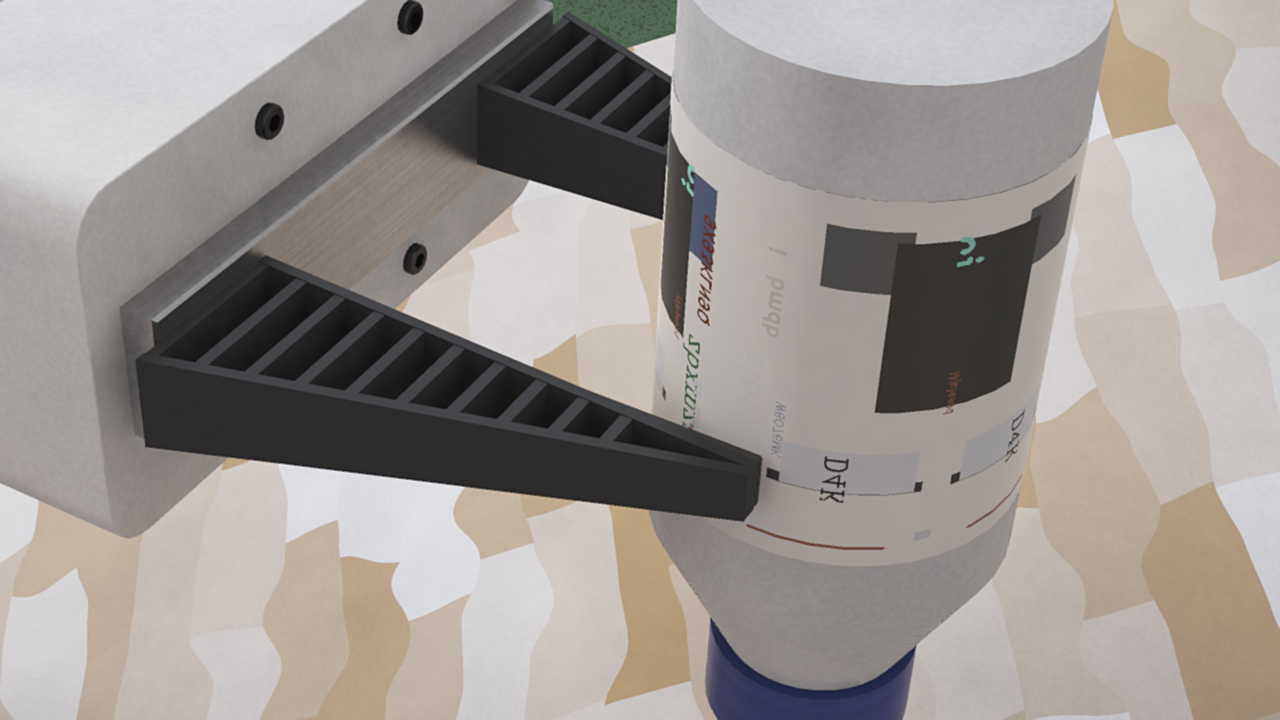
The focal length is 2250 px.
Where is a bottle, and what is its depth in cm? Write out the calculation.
Location: (862, 317)
Edges: (656, 344), (1044, 367)
Size in pixels = √((1044 − 656)² + (367 − 344)²) = 389 px
Actual size ≈ 4.9 cm
Depth = focal length × actual size ÷ size in pixels = 2250 × 4.9 ÷ 389 = 28.3 cm
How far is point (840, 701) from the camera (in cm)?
31.4
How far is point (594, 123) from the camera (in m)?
0.333
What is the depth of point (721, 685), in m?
0.323
